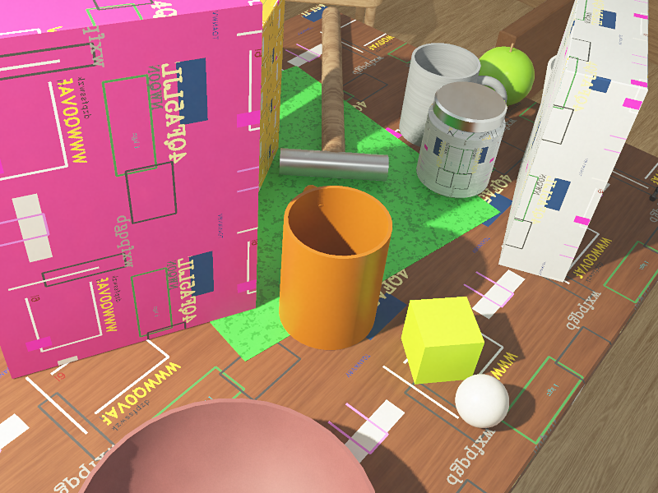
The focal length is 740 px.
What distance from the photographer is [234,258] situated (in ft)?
1.886

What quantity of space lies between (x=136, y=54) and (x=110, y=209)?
0.113m

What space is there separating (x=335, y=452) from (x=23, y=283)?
23.9cm

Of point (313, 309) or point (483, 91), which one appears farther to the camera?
point (483, 91)

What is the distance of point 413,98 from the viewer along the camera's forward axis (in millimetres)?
790

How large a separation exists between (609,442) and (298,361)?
119.0 cm

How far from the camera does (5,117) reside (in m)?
0.416

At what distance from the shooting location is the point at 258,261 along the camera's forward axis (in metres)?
0.668

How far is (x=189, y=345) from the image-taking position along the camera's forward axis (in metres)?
0.595

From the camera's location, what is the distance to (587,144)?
58.3cm

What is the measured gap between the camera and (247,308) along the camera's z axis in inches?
24.53

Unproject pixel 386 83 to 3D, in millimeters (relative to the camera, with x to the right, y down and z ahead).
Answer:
(70, -200, 908)

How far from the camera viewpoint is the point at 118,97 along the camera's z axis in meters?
0.438

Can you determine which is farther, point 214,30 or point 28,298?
point 28,298

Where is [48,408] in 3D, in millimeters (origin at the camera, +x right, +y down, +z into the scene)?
(-206, 119, 543)

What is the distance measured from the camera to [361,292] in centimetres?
56.3

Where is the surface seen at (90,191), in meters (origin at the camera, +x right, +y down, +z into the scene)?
(-0.153, -0.035, 0.474)

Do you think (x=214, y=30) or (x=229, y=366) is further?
(x=229, y=366)

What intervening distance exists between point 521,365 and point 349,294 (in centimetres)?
16.4

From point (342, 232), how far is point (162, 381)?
18.8 cm

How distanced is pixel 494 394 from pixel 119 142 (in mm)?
315

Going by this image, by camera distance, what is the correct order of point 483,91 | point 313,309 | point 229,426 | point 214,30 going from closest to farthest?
point 214,30
point 229,426
point 313,309
point 483,91

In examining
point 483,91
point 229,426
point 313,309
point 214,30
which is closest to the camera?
point 214,30
